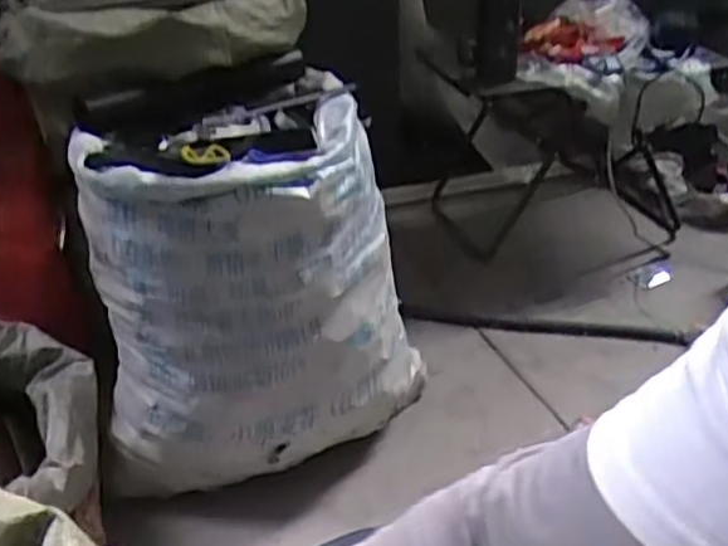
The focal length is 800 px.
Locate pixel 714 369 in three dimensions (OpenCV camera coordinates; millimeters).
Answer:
(123, 34, 283)

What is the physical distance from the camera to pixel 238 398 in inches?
39.54

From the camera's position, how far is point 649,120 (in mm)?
1458

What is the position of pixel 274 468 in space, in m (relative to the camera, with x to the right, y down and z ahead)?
(-0.125, 0.273, 1.114)

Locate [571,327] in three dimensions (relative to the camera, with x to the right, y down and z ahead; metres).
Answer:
(0.369, 0.097, 1.431)

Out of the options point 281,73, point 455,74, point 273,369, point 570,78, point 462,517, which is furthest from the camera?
point 455,74

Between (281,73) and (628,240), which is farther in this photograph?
(628,240)

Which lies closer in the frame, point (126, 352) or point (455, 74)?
point (126, 352)

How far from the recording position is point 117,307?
1.028m

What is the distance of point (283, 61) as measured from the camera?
1.118 meters

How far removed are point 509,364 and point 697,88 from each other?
61.4 cm

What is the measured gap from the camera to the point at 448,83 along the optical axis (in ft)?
5.171

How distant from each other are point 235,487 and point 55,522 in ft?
1.987

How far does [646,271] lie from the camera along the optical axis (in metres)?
1.556

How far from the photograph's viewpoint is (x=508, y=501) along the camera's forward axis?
0.349 metres

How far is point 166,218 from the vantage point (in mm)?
925

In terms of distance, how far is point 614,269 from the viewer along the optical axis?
157.2cm

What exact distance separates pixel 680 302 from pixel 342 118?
0.841m

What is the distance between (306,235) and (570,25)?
0.822 m

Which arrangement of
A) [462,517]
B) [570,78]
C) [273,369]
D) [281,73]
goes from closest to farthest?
[462,517] < [273,369] < [281,73] < [570,78]

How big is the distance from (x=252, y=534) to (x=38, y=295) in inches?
19.36

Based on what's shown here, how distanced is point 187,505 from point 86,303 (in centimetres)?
35.6

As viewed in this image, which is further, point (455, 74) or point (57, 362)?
point (455, 74)
